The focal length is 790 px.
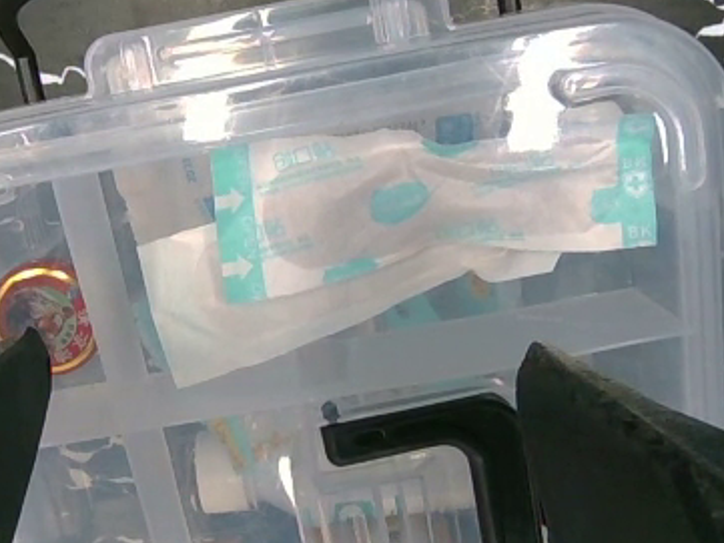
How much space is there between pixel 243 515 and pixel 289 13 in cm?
10.3

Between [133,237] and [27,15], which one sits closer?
[133,237]

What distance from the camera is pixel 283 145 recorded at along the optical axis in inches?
5.96

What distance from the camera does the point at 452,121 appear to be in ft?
0.49

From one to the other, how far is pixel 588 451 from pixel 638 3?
202 millimetres

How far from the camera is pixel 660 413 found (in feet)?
0.36

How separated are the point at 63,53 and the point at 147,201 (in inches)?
5.18

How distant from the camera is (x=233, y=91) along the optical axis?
0.15 meters

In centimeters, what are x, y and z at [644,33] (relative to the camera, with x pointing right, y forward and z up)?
(5.0, 14.3, 4.2)

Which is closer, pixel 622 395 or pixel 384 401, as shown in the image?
pixel 622 395

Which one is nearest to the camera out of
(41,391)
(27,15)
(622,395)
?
(622,395)

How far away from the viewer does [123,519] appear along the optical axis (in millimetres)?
169

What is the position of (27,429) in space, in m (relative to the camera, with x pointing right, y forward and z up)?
(-0.059, 0.134, -0.028)

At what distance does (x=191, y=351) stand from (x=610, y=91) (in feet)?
0.31

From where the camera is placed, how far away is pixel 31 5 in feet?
0.82

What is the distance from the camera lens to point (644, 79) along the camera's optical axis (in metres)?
0.15

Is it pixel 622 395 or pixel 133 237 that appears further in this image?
pixel 133 237

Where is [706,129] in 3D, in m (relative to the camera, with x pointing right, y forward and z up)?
(0.063, 0.150, 0.026)

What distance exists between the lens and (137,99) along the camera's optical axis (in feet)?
0.47

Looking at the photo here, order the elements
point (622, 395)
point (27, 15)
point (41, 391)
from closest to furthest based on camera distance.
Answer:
point (622, 395) → point (41, 391) → point (27, 15)

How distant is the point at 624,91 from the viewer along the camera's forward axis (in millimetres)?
148

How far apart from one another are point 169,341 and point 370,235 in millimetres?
47

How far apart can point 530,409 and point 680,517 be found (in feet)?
0.17
